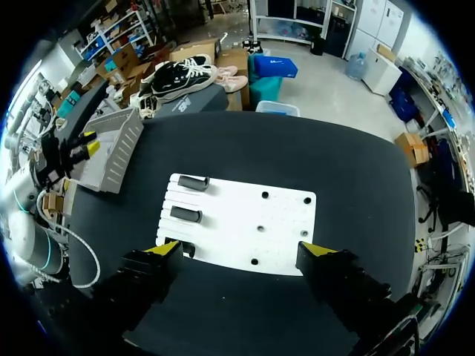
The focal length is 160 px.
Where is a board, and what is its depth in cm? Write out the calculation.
Location: (245, 222)
Edge pixels: (230, 267), (242, 182)
Apparent size = √((242 - 230)² + (267 - 182)²) = 86 px
True size ≈ 15.9 cm
Distance from the camera = focal length · true size / apparent size = 160 · 15.9 / 86 = 29.6 cm
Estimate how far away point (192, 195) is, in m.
0.30
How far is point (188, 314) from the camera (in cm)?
23.0
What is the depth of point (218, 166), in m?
0.32
